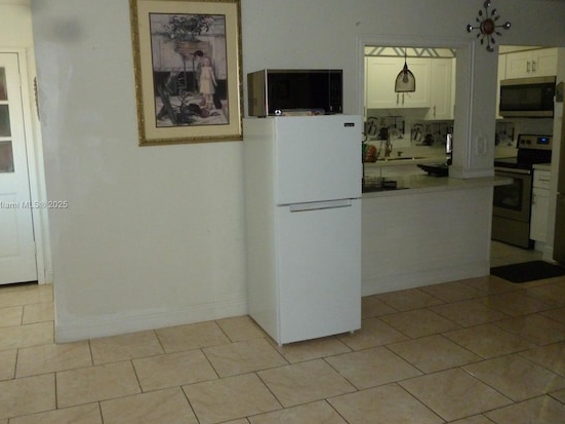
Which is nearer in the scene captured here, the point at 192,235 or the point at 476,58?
the point at 192,235

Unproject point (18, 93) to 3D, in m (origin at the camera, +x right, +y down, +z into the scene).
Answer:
(-2.15, -0.96, 4.28)

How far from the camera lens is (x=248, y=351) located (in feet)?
10.8

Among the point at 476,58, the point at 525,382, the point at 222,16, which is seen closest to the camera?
the point at 525,382

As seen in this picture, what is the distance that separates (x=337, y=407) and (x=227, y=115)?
77.3 inches

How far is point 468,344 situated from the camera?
3.37 meters

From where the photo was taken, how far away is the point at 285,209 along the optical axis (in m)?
3.17

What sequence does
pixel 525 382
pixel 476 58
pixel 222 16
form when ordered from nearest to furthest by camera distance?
pixel 525 382 → pixel 222 16 → pixel 476 58

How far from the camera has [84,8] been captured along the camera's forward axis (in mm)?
3140

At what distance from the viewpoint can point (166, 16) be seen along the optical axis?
10.9 ft

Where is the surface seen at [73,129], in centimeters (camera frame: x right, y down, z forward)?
(-129, -50, 324)

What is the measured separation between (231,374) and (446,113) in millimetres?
4609

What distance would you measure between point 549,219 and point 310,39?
2966 millimetres

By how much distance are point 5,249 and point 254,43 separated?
2.76 meters

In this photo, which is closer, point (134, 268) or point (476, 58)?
point (134, 268)

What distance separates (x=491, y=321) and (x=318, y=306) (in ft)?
4.20

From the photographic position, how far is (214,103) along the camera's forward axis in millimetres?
3537

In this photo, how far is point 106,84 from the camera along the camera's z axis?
326 centimetres

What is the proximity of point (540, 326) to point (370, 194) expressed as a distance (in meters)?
1.45

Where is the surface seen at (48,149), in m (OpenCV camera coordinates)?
(-1.43, -0.38, 3.21)

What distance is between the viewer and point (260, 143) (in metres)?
3.29

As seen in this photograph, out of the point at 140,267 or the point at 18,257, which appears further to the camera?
the point at 18,257

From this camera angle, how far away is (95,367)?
3098 mm
